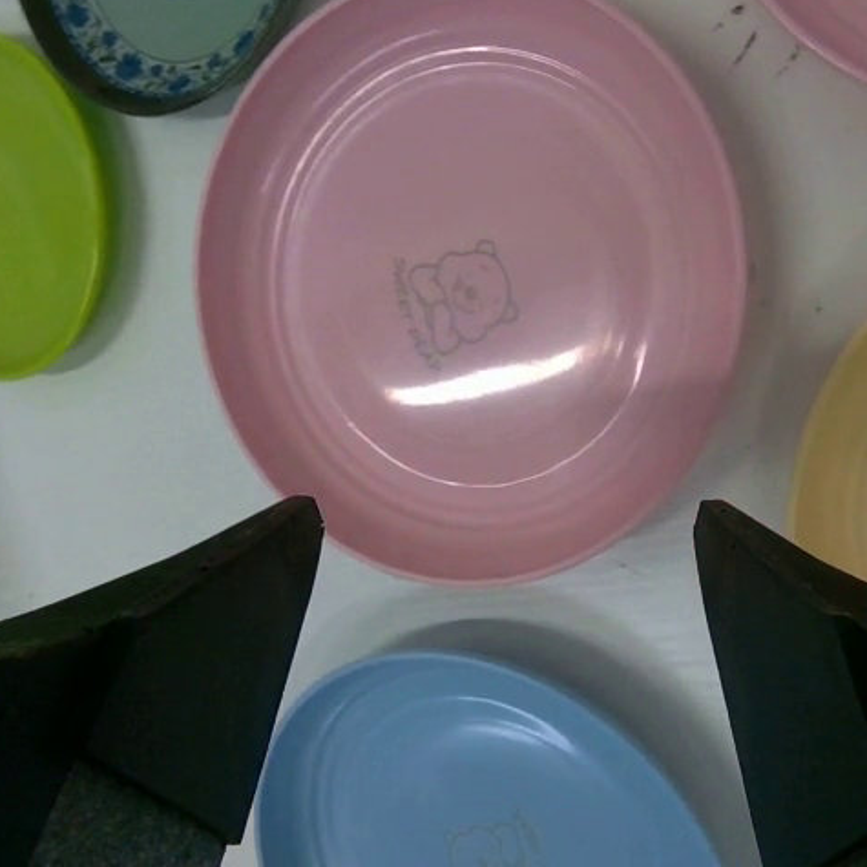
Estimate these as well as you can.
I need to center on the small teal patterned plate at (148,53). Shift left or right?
left
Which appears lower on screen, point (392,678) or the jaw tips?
point (392,678)
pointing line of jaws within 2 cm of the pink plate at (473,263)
no
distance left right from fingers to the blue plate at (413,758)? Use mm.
left by 43 mm
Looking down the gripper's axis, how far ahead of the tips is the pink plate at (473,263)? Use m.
roughly 0.125 m
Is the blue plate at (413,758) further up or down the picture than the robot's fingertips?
down
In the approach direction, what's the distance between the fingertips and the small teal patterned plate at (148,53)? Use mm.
roughly 218 mm
